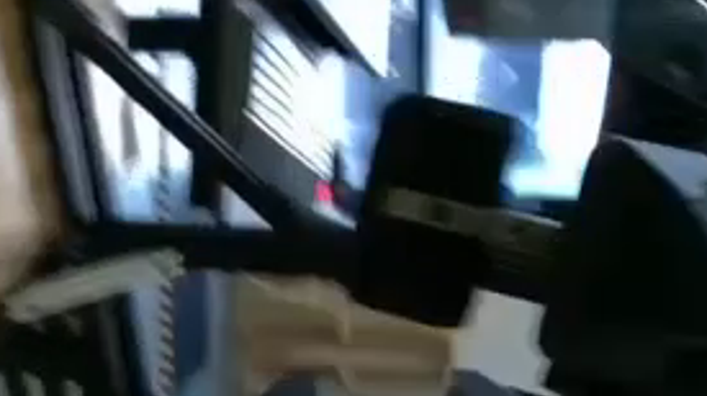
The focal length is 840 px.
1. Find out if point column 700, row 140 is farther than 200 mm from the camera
yes
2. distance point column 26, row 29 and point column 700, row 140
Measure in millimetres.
559
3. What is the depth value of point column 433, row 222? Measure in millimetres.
241
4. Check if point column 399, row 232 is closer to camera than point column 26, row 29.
yes
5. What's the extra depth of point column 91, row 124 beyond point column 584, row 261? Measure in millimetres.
560
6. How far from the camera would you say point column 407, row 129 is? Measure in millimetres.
243
